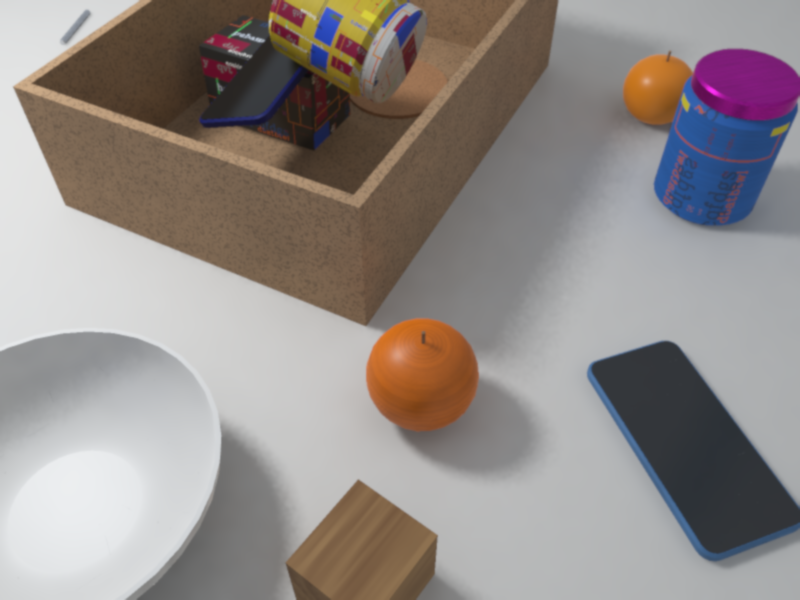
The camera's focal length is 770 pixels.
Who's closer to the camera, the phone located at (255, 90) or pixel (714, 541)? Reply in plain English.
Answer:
Pixel (714, 541), it seems.
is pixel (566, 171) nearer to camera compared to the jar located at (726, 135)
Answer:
No.
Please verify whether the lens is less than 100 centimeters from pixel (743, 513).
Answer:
Yes.
